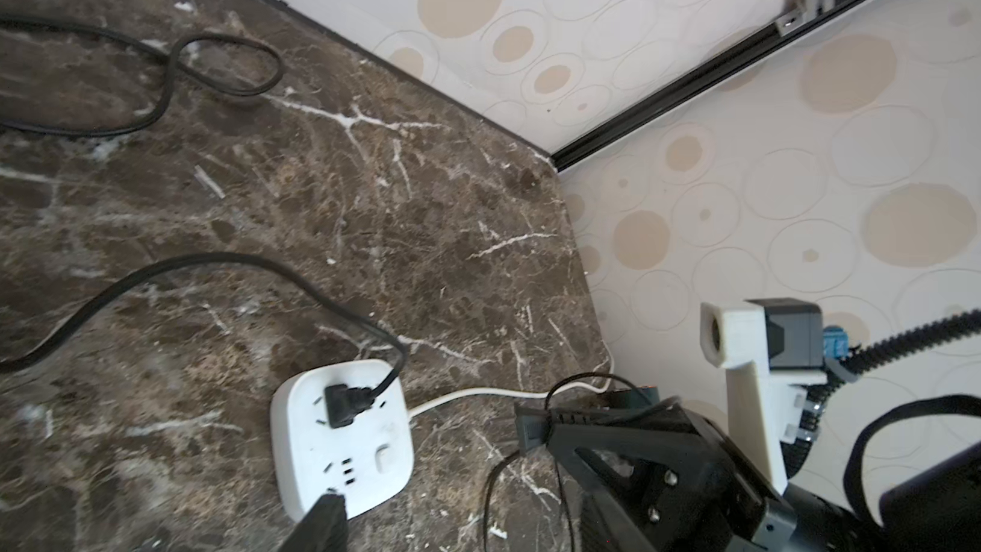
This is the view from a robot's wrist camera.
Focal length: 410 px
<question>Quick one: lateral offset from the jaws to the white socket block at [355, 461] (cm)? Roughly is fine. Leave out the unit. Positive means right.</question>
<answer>-7</answer>
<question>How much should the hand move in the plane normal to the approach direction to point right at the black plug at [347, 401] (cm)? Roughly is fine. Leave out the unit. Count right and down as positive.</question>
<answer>[-8, 11]</answer>
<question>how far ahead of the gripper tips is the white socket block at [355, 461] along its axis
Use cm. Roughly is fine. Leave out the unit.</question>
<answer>14</answer>
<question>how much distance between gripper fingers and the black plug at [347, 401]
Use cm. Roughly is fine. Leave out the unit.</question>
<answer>21</answer>
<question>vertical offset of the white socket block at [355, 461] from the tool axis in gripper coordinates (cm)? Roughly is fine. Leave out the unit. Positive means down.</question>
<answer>14</answer>
